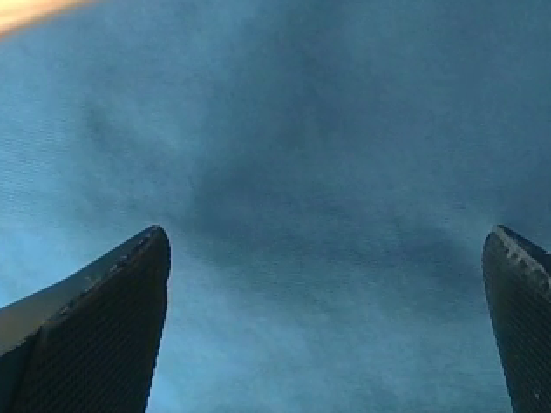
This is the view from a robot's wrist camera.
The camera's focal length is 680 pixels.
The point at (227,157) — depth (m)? 0.170 metres
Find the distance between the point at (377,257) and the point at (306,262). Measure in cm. 1.9 centimetres
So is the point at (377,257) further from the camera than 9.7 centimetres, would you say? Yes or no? yes
